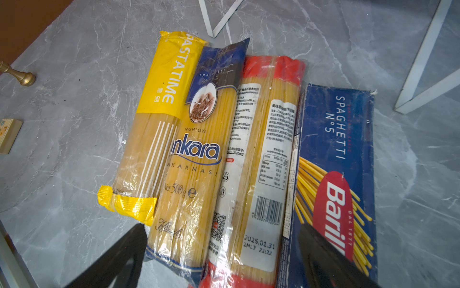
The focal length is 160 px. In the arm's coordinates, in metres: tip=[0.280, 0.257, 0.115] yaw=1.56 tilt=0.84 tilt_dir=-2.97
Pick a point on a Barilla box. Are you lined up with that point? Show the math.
Barilla box: pixel (329, 201)
Going straight down, the gripper lands at: (236, 219)
Error right in the image ≈ 0.084 m
Error up in the image ≈ 0.016 m
Image right, in the arm's axes = (cos(yaw), sin(yaw)) = (cos(1.56), sin(1.56)) = (0.011, 1.000)
Image up, in the arm's axes = (-sin(yaw), cos(yaw)) = (-1.000, 0.011)
Move = error right × image right + error up × image up = 0.084 × (0.011, 1.000) + 0.016 × (-1.000, 0.011) = (-0.015, 0.084) m
Target = tip + move = (0.280, 0.257) + (-0.015, 0.084) = (0.265, 0.341) m
Length of the move = √((-0.015)² + 0.084²) = 0.085 m
Lined up (within 0.02 m)? 0.085 ≥ 0.02, so no
